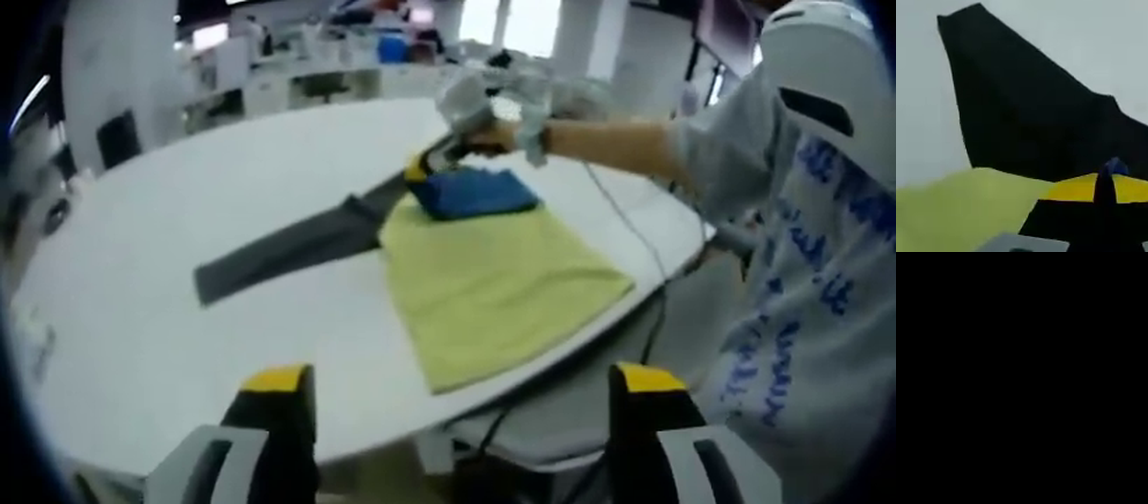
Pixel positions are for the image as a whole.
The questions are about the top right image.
Which one is more distant from the lens: the large white oval desk seen at <1122, 40> or pixel <987, 180>? Answer in a sentence.

The large white oval desk seen at <1122, 40> is the farther one.

Do you think pixel <984, 93> or pixel <1091, 147> is closer to the camera? Tell me briefly.

Closer: pixel <1091, 147>

In the actual world, the dark leg seen at <1019, 110> is how far from the large white oval desk seen at <1122, 40> (m)? Tell me briefly.

About 0.166 m, straight-line.

Say the depth of the dark leg seen at <1019, 110>. (in m) Tell me briefly.

0.245 m.

Quick one: depth of pixel <1046, 38> (m)? Answer in a sentence.

That's 0.309 m.

Okay, pixel <1002, 108> versus pixel <933, 208>: which one's closer to the camera? Answer in a sentence.

Pixel <933, 208> is nearer.

